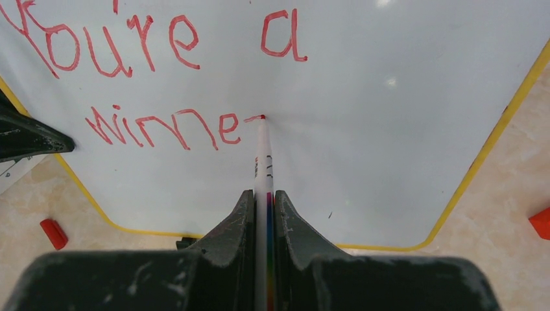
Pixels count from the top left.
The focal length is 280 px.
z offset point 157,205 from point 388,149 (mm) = 78
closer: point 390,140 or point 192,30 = point 192,30
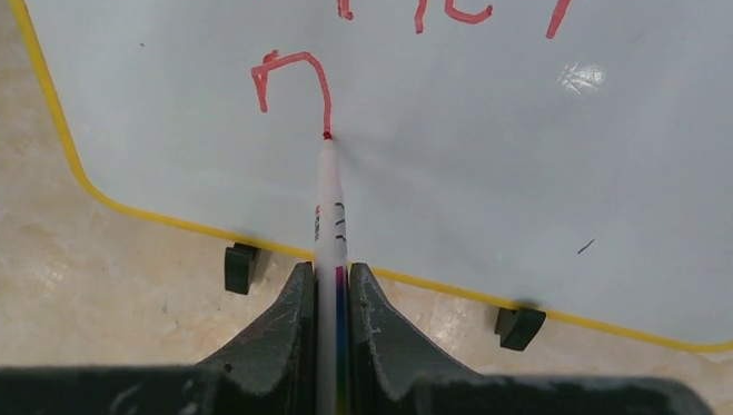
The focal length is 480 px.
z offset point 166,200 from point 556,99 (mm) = 72
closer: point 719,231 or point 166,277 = point 719,231
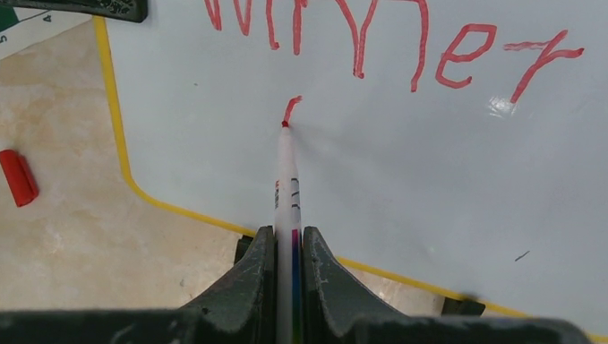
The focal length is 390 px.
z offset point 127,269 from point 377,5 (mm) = 131
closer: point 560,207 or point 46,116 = point 560,207
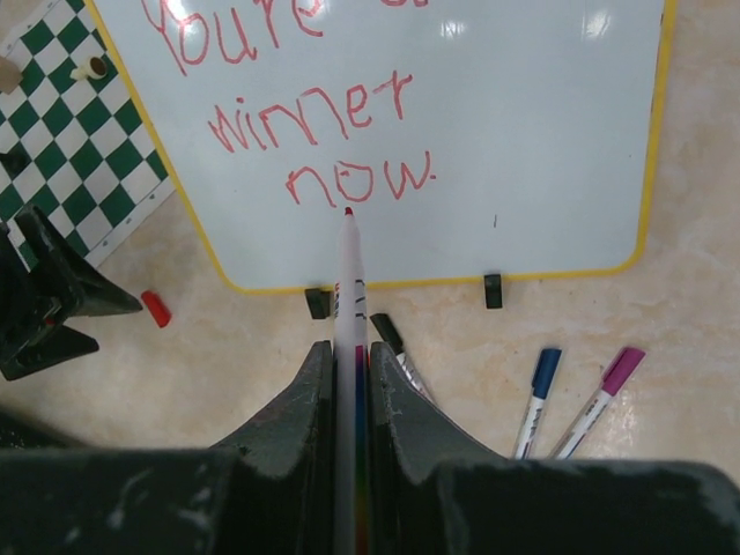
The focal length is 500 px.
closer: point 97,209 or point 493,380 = point 493,380
